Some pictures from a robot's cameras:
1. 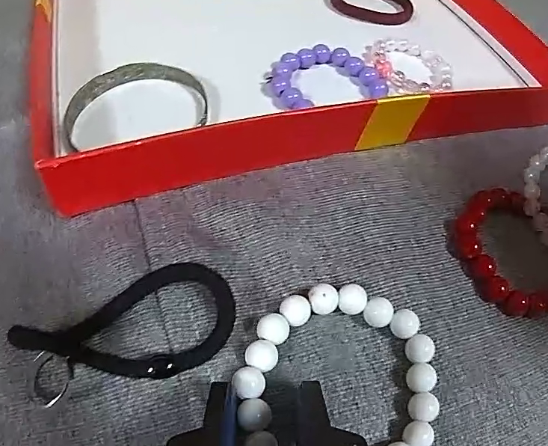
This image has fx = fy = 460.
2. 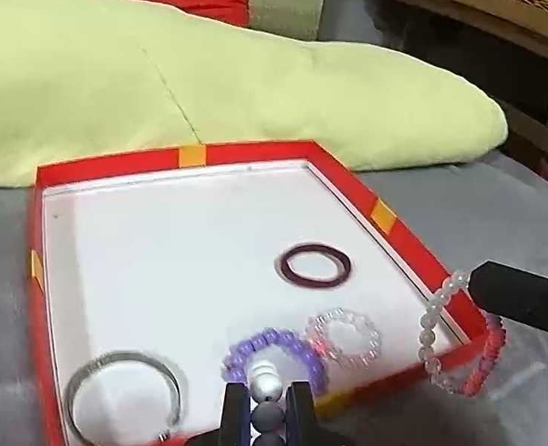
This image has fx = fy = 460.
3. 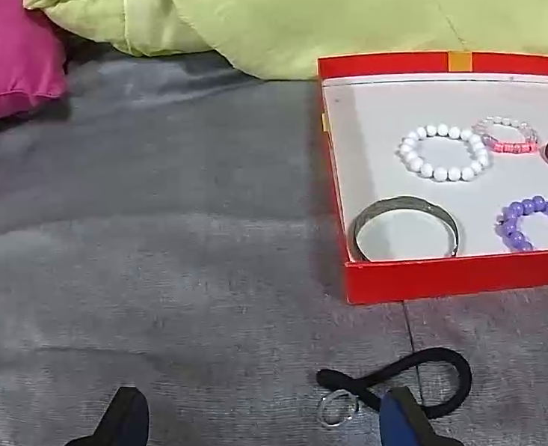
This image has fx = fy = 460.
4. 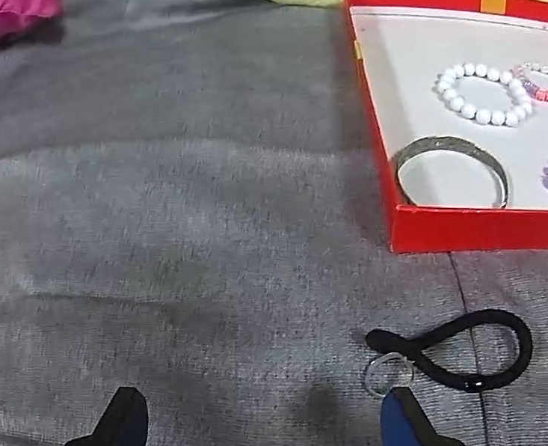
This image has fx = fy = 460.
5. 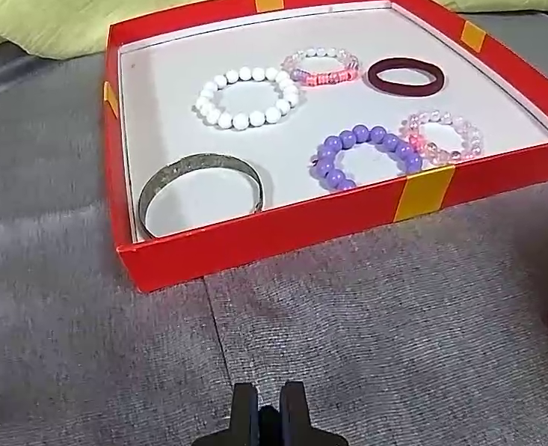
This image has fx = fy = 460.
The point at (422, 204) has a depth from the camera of 20.6cm.
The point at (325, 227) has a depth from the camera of 19.7cm.
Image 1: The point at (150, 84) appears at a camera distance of 20.0cm.
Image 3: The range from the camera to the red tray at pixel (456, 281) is 21.9cm.
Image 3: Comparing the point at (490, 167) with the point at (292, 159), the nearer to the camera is the point at (490, 167).
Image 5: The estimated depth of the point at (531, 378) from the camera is 15.0cm.
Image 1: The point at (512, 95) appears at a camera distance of 19.1cm.
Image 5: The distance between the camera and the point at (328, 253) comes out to 20.0cm.
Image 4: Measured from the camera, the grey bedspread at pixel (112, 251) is 21.6cm away.
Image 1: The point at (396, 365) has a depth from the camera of 13.6cm.
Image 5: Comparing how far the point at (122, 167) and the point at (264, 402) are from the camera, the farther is the point at (122, 167).
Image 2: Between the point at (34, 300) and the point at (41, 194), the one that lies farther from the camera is the point at (41, 194).
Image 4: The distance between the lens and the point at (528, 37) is 33.9cm.
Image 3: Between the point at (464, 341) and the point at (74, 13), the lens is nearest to the point at (464, 341).
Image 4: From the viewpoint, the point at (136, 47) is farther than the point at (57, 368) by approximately 21.2cm.
